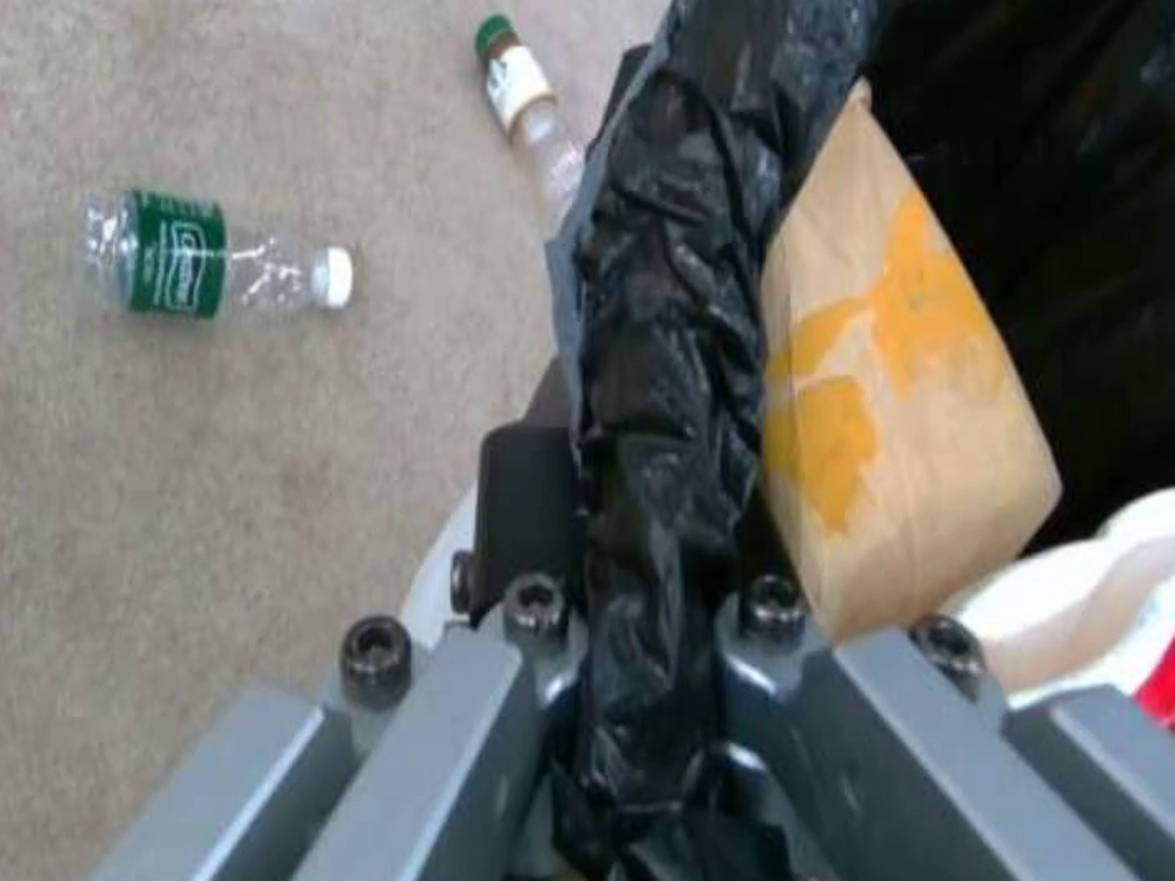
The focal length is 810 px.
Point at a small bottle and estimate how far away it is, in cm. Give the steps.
Location: (160, 252)
Endpoints: (82, 245), (352, 272)
Size in the image = √((352 - 82)² + (272 - 245)²) = 271 px
Real size ≈ 17.3 cm
Depth = focal length × real size / size in the image = 810 × 17.3 / 271 = 51.7 cm
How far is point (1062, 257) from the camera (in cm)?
19.3
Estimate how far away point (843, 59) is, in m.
0.109
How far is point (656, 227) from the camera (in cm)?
10.5
